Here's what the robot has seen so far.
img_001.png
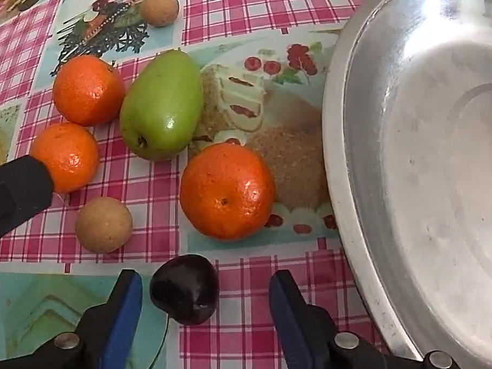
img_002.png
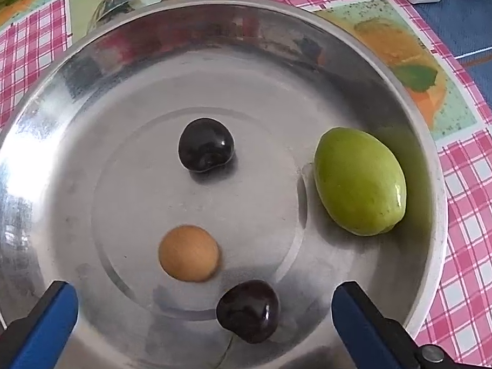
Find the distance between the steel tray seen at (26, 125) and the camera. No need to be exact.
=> 17 cm
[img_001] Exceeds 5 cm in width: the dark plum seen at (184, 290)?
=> No
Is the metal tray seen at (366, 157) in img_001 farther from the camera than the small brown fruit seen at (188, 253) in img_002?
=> No
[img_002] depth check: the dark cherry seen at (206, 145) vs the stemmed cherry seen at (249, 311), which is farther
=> The dark cherry
